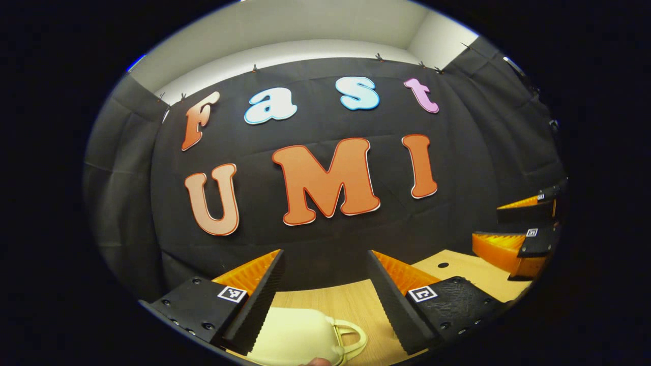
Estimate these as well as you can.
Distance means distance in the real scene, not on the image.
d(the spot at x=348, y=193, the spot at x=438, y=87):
107 cm.
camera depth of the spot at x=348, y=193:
64 cm.
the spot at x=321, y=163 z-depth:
63 cm.
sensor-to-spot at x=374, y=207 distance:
66 cm.
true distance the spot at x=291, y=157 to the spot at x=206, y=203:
45 cm.
